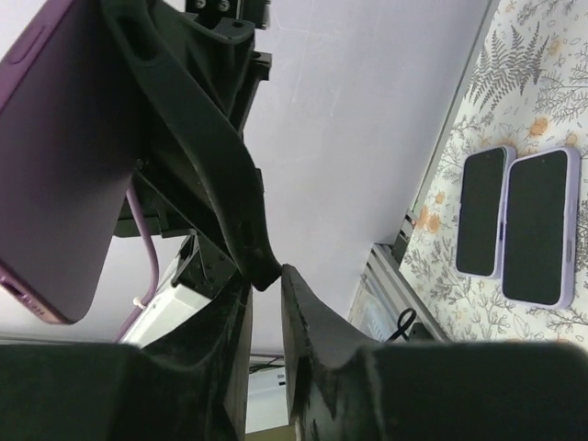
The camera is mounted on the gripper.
What forward distance along the approach axis separates the fingertips from the phone case near (508, 149)? ~0.260 m.
What's the fingertip-to-target distance if the target is the purple phone? ~0.086 m.
Looking at the image, how far left or right of the fingertips is the phone case near (508, 149)? Right: 0.262 m.
